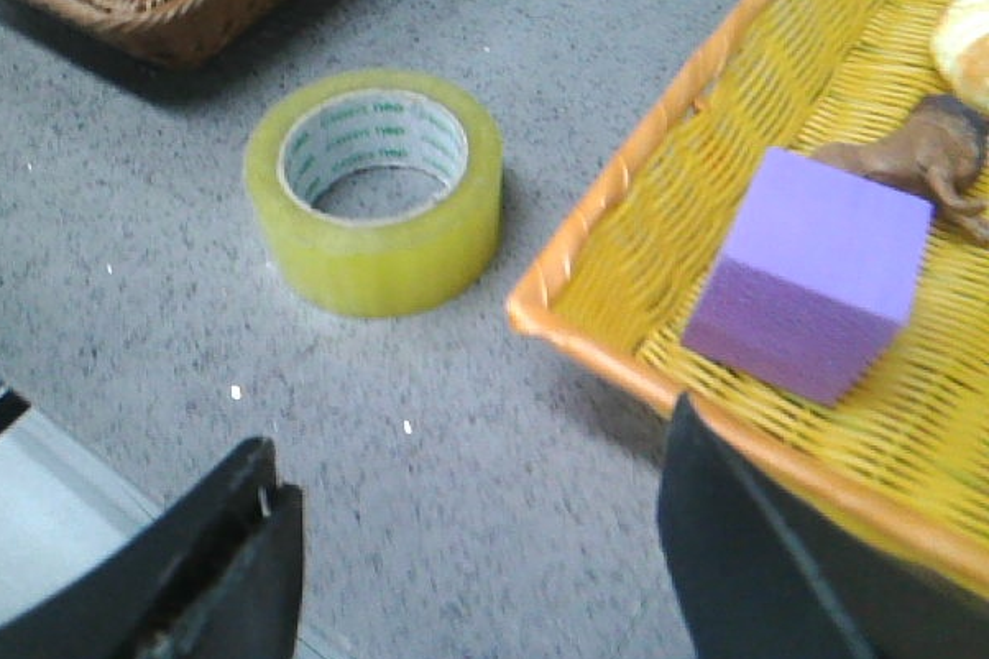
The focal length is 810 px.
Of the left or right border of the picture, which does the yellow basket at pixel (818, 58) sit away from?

left

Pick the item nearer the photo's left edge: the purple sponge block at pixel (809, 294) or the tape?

the tape

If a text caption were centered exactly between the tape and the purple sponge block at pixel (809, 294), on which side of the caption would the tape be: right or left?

left

